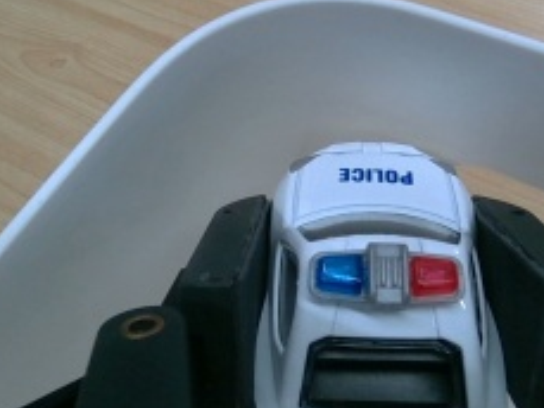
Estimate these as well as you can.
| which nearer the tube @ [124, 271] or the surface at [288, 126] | no tube in view |
| distance camera to the car @ [376, 316] | 0.063 m |
| the surface at [222, 394] depth value | 0.074 m |
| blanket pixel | not visible |
